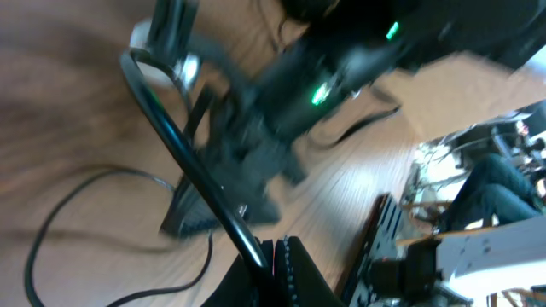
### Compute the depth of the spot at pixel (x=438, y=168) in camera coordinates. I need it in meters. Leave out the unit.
2.423

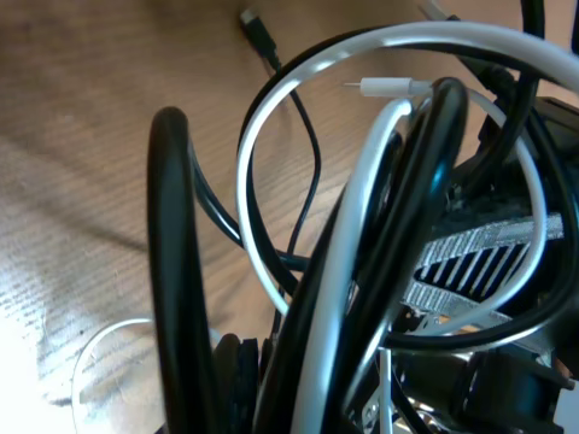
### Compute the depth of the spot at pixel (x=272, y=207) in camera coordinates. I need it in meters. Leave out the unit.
0.273

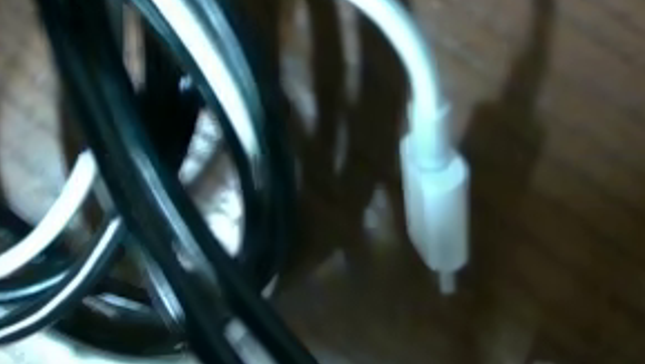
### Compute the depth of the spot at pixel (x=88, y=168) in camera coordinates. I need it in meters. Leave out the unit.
0.102

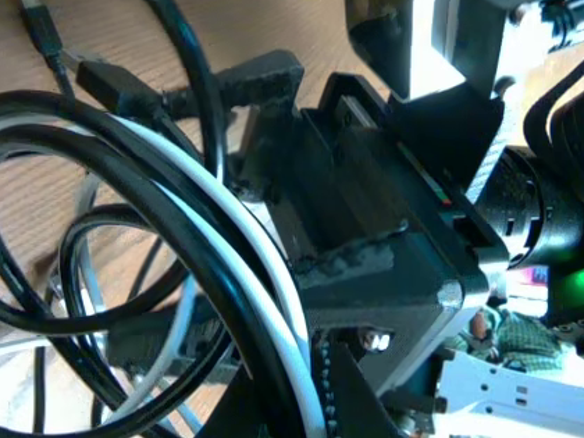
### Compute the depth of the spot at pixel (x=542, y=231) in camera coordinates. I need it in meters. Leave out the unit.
0.167

